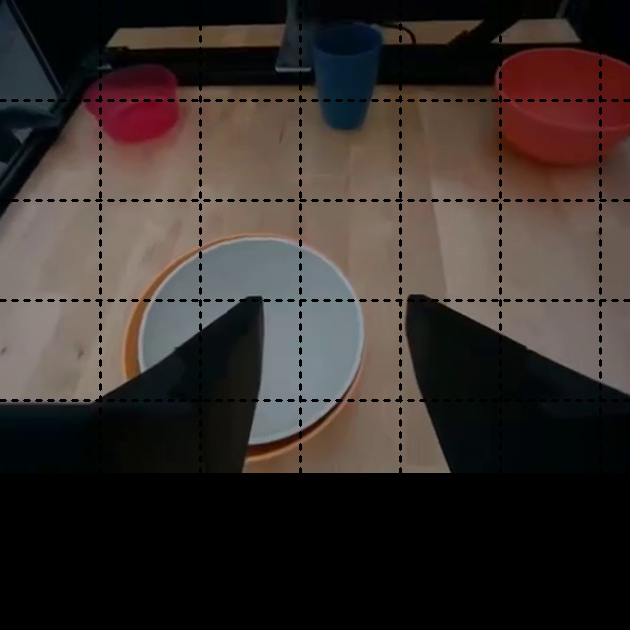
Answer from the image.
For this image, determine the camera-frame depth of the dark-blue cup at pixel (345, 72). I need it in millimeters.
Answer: 466
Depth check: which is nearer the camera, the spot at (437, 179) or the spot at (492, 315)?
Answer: spot at (492, 315)
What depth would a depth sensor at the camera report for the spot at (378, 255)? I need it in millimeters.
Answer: 411
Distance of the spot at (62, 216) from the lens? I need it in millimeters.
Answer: 454
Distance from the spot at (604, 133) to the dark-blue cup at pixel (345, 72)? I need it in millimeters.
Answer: 259
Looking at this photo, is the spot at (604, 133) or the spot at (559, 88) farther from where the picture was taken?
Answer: spot at (559, 88)
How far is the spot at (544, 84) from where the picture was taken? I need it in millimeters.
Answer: 523
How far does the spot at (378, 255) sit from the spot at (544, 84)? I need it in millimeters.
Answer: 313
